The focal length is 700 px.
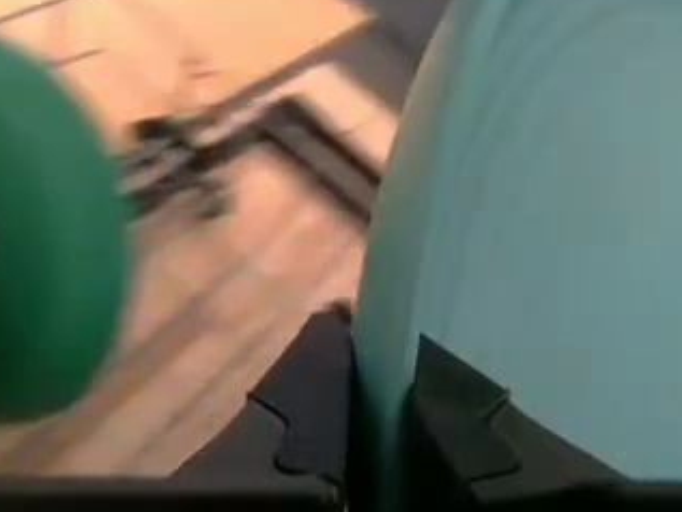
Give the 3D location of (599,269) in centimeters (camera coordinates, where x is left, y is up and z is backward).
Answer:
(-5.6, -0.3, -15.7)

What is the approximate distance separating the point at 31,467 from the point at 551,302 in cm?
47.0

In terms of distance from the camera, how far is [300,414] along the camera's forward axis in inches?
2.79

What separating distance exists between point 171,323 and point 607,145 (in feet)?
1.681

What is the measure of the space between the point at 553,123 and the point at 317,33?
874mm

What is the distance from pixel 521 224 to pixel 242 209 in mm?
604

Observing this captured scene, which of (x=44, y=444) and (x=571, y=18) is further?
(x=44, y=444)

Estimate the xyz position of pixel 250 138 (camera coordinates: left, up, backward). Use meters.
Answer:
(0.102, 0.132, -0.773)

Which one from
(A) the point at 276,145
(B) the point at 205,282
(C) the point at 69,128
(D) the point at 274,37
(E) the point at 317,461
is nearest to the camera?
(E) the point at 317,461

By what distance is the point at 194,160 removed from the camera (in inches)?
27.56

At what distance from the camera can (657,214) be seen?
16.9cm

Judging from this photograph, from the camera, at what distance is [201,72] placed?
824 mm

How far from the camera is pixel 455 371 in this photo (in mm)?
84

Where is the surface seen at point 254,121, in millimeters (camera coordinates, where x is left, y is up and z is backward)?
(98, 153, -780)

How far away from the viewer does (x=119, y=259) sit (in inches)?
15.16

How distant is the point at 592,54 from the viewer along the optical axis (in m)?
0.150

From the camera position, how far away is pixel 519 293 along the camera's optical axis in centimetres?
13.9

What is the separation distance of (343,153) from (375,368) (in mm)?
727

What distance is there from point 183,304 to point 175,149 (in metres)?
0.165

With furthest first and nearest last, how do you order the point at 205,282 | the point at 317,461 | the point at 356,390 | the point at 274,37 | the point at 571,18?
the point at 274,37 > the point at 205,282 > the point at 571,18 > the point at 356,390 > the point at 317,461

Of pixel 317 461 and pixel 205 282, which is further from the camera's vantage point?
pixel 205 282

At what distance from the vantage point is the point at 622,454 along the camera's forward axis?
0.159 metres
